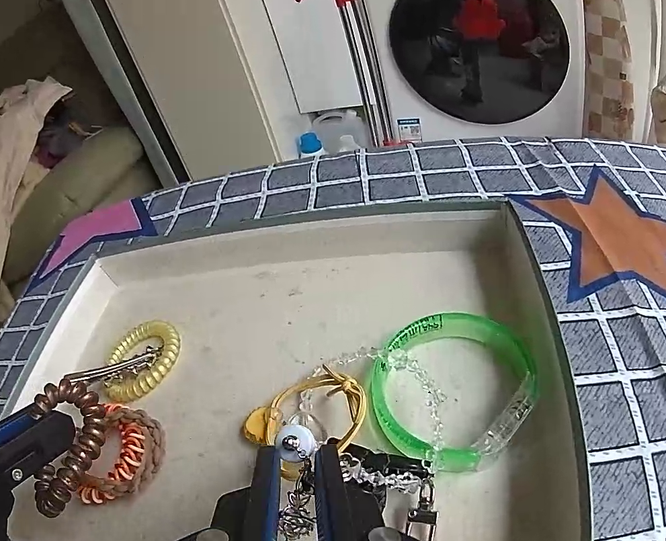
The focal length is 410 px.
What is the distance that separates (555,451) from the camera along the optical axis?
12.9 centimetres

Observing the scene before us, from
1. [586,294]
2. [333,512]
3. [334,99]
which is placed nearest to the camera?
[333,512]

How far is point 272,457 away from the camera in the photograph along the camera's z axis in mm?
104

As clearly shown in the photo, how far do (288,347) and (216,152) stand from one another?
2.960 ft

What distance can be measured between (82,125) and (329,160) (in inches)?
37.95

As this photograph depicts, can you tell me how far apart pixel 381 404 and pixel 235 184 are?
0.871 feet

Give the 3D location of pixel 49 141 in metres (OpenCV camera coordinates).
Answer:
(-0.718, -0.383, 0.867)

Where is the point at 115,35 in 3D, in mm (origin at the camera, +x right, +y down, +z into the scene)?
(-486, -598, 778)

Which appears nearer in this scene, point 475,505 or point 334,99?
point 475,505

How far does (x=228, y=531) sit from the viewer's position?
0.071 m

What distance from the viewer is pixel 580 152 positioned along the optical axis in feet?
1.004

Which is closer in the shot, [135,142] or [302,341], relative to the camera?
[302,341]

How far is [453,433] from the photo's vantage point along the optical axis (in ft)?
0.523

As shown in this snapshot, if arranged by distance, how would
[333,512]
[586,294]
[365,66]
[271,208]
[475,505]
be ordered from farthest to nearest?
[365,66] → [271,208] → [586,294] → [475,505] → [333,512]

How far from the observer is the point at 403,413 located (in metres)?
0.160

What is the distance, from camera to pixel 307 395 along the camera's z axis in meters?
0.184

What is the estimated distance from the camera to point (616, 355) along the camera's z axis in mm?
170

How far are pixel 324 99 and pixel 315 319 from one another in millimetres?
1111

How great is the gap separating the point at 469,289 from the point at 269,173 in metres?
0.218

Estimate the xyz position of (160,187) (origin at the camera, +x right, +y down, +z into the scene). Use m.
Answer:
(-0.501, -0.266, 1.147)

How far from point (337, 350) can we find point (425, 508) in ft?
0.299

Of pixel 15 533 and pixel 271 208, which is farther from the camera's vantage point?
pixel 271 208

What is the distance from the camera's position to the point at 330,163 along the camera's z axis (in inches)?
13.77
